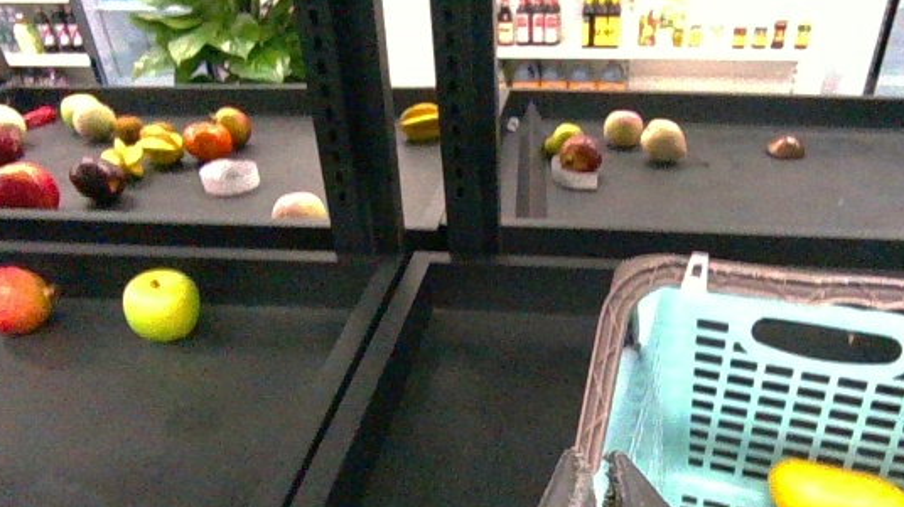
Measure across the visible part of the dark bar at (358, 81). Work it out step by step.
Actual span ≈ 8.6 cm
Edge pixels: (309, 87), (386, 79)
Span in the image = √((386 - 309)² + (87 - 79)²) = 77 px
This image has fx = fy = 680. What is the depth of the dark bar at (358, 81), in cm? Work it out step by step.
Distance = focal length × actual span / span in the image = 680 × 8.6 / 77 = 75.9 cm
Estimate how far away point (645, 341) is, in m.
0.457
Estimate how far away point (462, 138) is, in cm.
78.9
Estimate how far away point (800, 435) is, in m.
0.557
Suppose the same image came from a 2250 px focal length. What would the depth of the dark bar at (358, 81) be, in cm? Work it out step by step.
Distance = focal length × actual span / span in the image = 2250 × 8.6 / 77 = 251.3 cm
